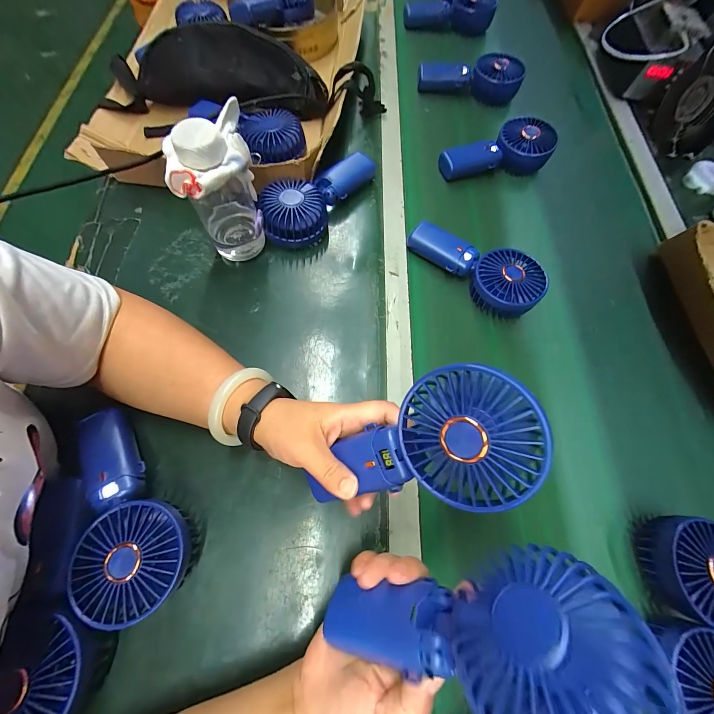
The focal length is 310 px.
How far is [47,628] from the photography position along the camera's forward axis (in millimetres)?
231

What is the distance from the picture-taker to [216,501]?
305mm

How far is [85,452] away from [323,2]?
0.803 m

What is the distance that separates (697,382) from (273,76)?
2.311ft

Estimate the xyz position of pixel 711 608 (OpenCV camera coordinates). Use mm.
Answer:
(308, 219, 270)

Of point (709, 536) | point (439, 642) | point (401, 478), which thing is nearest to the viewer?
point (439, 642)

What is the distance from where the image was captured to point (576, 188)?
49.4 centimetres

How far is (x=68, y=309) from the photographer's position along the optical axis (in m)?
0.240

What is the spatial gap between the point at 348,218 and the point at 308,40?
0.348 meters

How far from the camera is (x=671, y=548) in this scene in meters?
0.283

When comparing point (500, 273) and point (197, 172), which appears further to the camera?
point (500, 273)

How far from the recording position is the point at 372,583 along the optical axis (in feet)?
0.706

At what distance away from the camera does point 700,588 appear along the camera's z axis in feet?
0.900

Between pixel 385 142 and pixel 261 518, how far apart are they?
24.73 inches

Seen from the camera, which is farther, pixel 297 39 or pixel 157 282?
pixel 297 39

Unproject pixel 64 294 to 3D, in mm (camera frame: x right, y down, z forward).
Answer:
(-226, -48, 239)

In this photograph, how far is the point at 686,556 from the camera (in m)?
0.281

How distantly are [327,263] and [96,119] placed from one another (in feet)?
1.298

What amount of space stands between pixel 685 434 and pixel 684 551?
188 millimetres

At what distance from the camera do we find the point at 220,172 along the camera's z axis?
294 mm

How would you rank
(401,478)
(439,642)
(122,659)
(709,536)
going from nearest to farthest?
(439,642)
(401,478)
(122,659)
(709,536)

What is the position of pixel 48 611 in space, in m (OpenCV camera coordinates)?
(-0.236, 0.195, 0.237)

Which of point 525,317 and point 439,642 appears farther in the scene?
point 525,317
